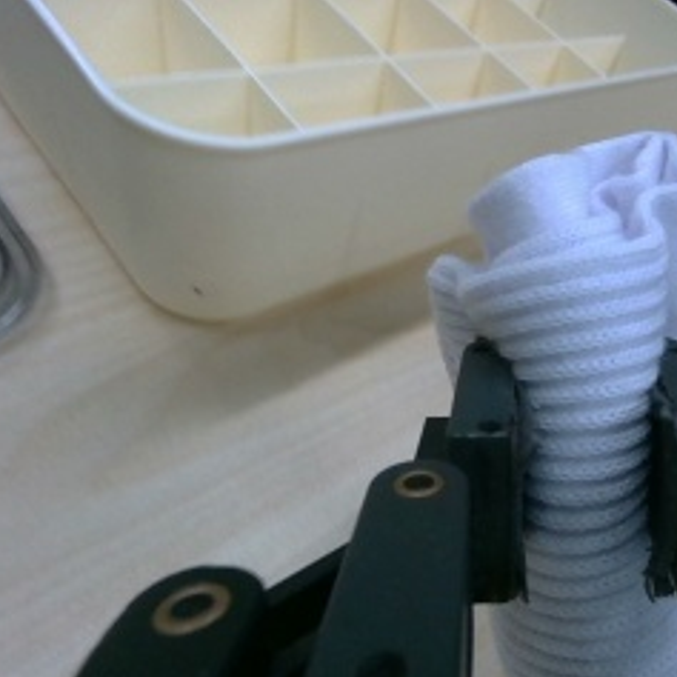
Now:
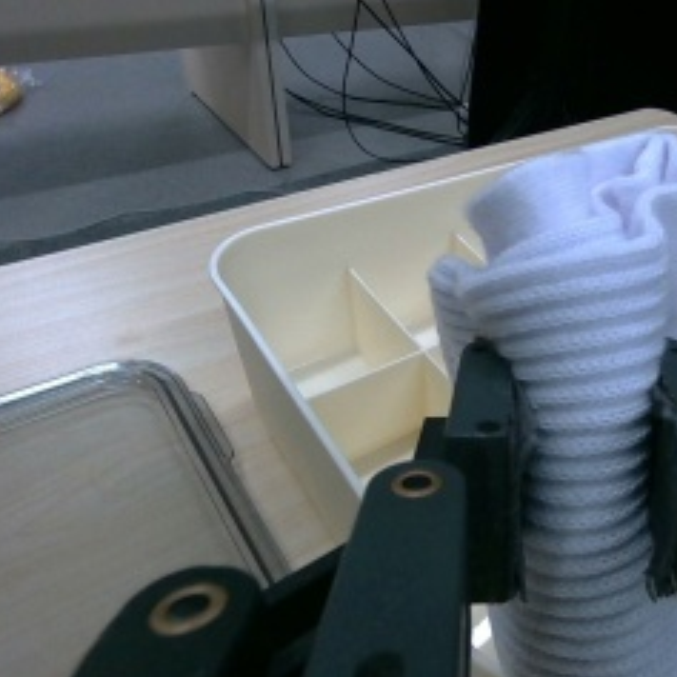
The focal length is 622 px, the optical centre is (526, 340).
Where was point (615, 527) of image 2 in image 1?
moved
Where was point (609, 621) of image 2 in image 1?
moved
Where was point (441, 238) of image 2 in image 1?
out of view
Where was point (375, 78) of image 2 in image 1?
out of view
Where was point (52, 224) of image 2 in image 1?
out of view
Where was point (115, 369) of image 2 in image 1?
out of view
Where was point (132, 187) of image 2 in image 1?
out of view
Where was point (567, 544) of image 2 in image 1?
moved
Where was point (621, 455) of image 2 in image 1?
moved
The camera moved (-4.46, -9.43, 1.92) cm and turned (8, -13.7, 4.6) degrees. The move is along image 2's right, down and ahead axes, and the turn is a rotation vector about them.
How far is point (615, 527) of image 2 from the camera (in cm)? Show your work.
Same point in image 1: it moved, so can't triangulate
Depth: about 8.3 cm
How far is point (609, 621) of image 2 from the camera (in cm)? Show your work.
Same point in image 1: it moved, so can't triangulate
Depth: about 8.2 cm
